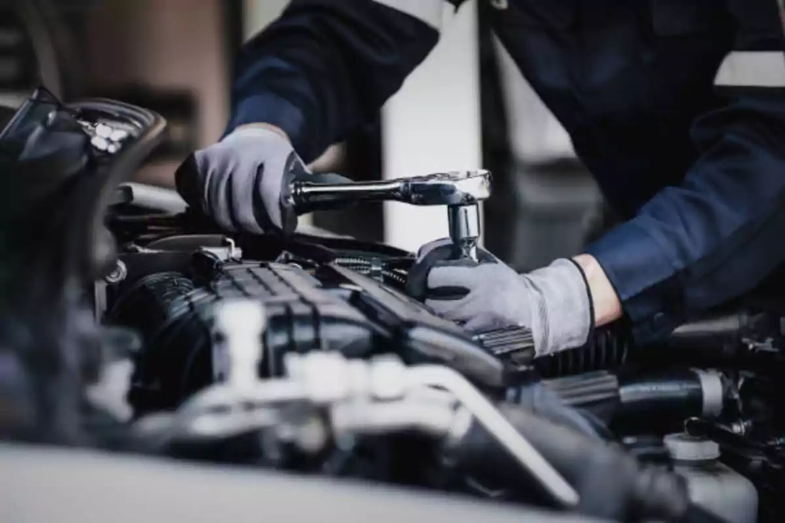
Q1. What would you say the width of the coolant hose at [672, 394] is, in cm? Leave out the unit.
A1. 4.5

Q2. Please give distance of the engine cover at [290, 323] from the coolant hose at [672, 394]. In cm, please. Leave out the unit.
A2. 47.8

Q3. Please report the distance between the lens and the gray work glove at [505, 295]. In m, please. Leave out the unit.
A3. 1.406

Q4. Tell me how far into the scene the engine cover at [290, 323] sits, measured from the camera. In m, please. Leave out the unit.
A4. 1.198

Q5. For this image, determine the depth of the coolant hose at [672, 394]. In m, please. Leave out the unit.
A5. 1.483

